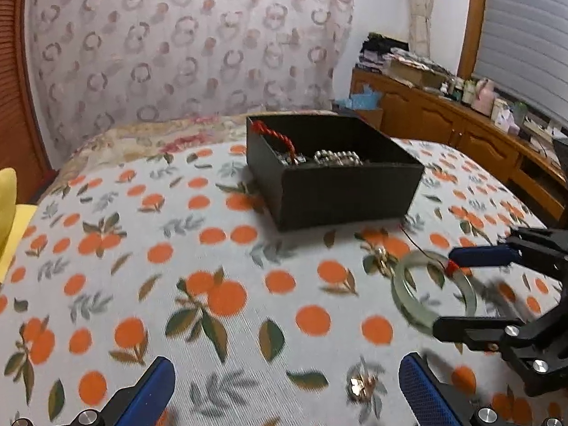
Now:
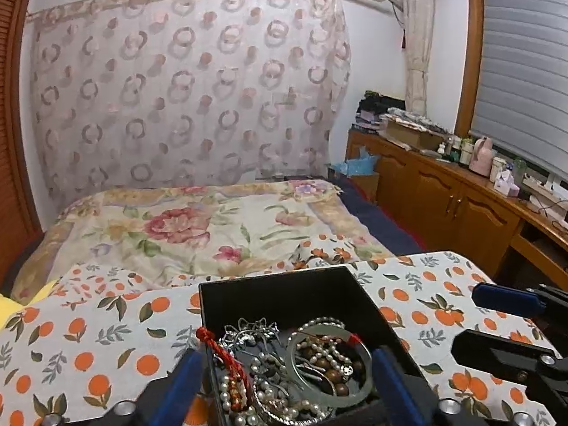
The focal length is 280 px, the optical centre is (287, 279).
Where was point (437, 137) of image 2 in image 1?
[439, 77]
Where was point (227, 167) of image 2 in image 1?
[233, 103]
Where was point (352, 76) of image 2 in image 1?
[355, 19]
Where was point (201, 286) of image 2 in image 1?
[249, 116]
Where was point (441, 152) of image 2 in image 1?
[444, 91]
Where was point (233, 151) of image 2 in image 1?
[239, 88]
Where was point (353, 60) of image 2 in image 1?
[356, 4]
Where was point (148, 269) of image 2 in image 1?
hidden
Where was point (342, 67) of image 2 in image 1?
[345, 11]
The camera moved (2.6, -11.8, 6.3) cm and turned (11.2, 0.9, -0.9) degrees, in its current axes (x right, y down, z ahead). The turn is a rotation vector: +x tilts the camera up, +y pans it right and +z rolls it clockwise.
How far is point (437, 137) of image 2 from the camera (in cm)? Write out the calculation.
In image 1: (439, 77)
Lens distortion: too large to triangulate
Depth by eye ≈ 143.5 cm
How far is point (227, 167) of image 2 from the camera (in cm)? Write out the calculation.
In image 1: (233, 103)
Lens distortion: too large to triangulate
Depth by eye ≈ 188.6 cm
